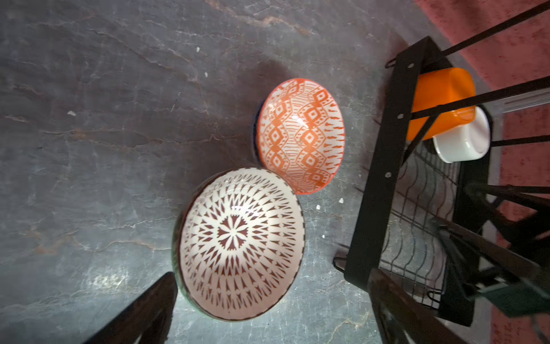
What is the full left/right, up/down, forward/back move of the jaws toward the red-orange patterned bowl @ (300, 135)?
Right: 0.040 m, then up: 0.010 m, then forward: 0.192 m.
Determine whether the black-patterned bowl @ (239, 242) is positioned to the right of the gripper in the frame.
No.
How far from the camera would you say the black-patterned bowl @ (239, 242) is?
0.201 m.
